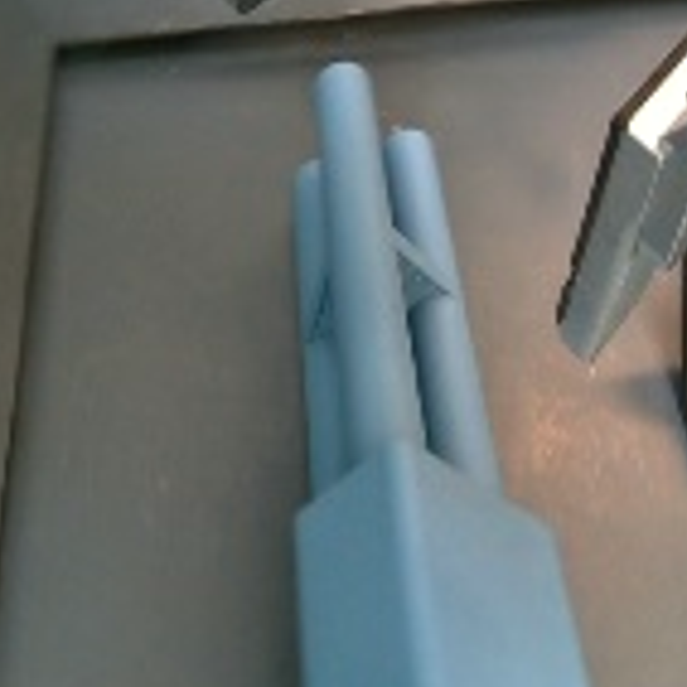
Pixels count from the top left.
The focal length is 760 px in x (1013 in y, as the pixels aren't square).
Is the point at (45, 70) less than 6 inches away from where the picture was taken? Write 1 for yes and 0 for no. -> 0
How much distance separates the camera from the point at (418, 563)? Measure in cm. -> 14.7 centimeters.
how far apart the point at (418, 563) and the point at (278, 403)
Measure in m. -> 0.099 meters.
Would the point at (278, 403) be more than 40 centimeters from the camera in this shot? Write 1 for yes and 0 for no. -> 0
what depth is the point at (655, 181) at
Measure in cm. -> 10.7 centimeters.
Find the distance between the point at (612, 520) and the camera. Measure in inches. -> 8.8 inches.
